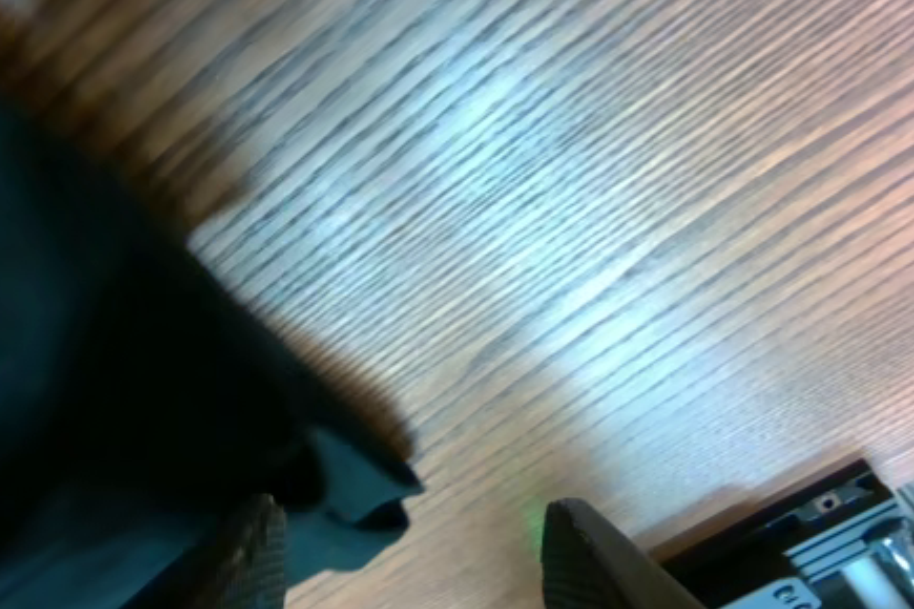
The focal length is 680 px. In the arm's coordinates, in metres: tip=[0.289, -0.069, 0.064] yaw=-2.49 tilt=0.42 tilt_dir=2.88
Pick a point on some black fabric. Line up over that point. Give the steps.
Black fabric: pixel (28, 402)
Spot straight below the gripper: (325, 224)
Gap right in the picture ≈ -0.067 m
Gap up in the picture ≈ -0.025 m
Picture right, in the arm's axes = (cos(yaw), sin(yaw)) = (cos(-2.49), sin(-2.49)) = (-0.795, -0.606)
Picture up, in the arm's axes = (-sin(yaw), cos(yaw)) = (0.606, -0.795)
Move = gap right * picture right + gap up * picture up = -0.067 * (-0.795, -0.606) + (-0.025) * (0.606, -0.795) = (0.038, 0.060) m
New position = tip + move = (0.289, -0.069) + (0.038, 0.060) = (0.327, -0.009) m
Distance to move = sqrt(0.038^2 + 0.060^2) = 0.071 m
Lined up before the move (within 0.02 m)? 0.071 >= 0.02, so no
